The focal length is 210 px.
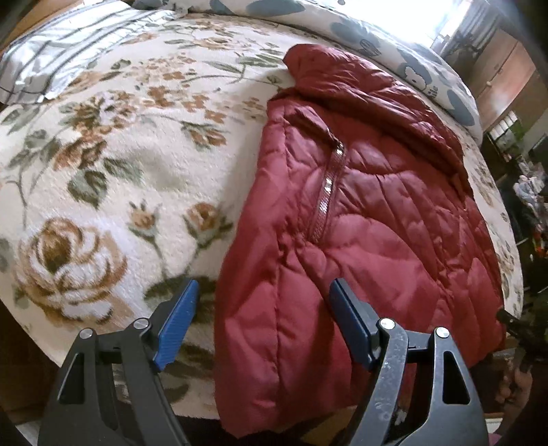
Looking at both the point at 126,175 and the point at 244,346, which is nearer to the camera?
the point at 244,346

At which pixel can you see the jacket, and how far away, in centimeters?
(359,212), 17.4 centimeters

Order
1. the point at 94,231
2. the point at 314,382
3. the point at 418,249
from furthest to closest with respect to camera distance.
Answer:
the point at 418,249, the point at 94,231, the point at 314,382

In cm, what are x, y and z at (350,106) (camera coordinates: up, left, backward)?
(16.2, -11.9, -23.9)

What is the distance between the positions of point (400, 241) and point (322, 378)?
13.8cm

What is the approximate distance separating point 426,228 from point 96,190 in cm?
34.8

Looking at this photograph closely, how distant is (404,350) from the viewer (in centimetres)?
5.1

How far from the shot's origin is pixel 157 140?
7.91 inches

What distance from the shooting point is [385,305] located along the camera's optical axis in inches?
4.63

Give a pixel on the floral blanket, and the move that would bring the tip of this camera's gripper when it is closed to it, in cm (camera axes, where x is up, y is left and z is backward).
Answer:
(160,178), offset (7.9, 9.8, -5.2)

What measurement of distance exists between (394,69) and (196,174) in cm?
99.9

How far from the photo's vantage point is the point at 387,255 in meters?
0.15

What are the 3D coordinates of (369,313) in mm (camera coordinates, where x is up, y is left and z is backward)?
(-39, -46, -79)

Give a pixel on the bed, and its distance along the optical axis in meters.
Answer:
(112,164), 0.175 meters

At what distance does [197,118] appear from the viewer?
0.23 metres

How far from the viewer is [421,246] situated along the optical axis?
17.0 cm

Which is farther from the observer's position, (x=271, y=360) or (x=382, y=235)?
(x=382, y=235)

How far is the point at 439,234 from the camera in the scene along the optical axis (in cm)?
19.0

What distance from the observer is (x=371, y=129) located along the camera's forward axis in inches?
9.55

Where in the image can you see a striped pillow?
(68, 48)

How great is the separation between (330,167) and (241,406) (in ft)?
0.67
